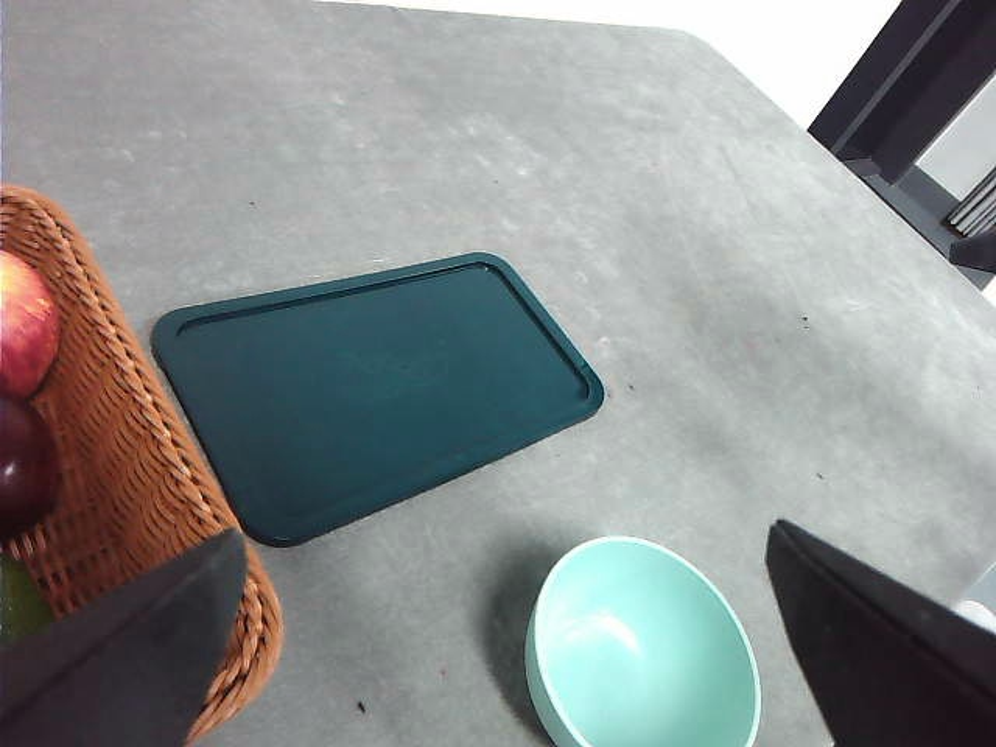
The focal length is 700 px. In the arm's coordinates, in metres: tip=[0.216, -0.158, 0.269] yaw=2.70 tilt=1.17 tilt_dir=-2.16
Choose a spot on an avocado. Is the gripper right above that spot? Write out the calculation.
Avocado: pixel (17, 599)
Going straight down, the gripper lands: below the image
Error right in the image ≈ -0.130 m
Error up in the image ≈ 0.060 m
Image right, in the arm's axes = (cos(yaw), sin(yaw)) = (cos(2.70), sin(2.70)) = (-0.904, 0.427)
Image up, in the arm's axes = (-sin(yaw), cos(yaw)) = (-0.427, -0.904)
Move = error right * image right + error up * image up = -0.130 * (-0.904, 0.427) + 0.060 * (-0.427, -0.904) = (0.092, -0.110) m
New position = tip + move = (0.216, -0.158) + (0.092, -0.110) = (0.308, -0.268) m
Length of the move = sqrt(0.092^2 + (-0.110)^2) = 0.143 m
Lined up (within 0.02 m)? 0.143 >= 0.02, so no
